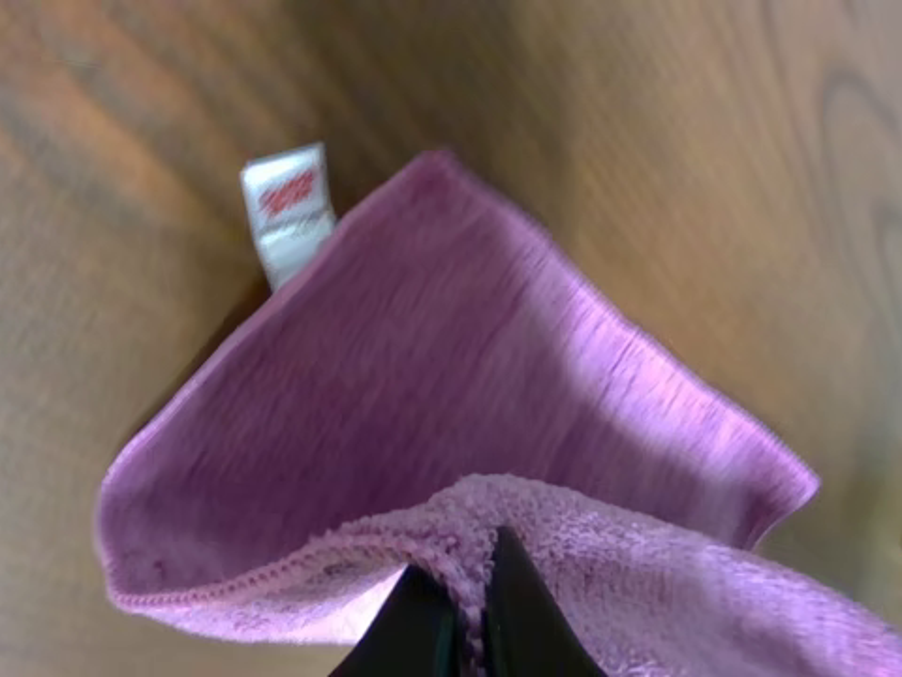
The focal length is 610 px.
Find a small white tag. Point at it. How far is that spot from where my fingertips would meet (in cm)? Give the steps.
Where the fingertips would meet: at (461, 556), depth ~ 9.5 cm
Small white tag: at (284, 181), depth ~ 16.2 cm
Ahead = object depth - fingertip depth = 16.2 - 9.5 = 6.7 cm
Right of the fingertips ~ -4.8 cm
Down from the fingertips ~ -7.6 cm
Distance = sqrt(ahead**2 + right**2 + down**2) = sqrt(6.7**2 + (-4.8)**2 + (-7.6)**2) = 11.2 cm
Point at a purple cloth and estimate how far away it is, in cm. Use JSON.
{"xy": [438, 363], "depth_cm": 19.6}
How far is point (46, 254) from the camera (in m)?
0.14
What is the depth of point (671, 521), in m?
0.28
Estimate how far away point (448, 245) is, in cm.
19.1
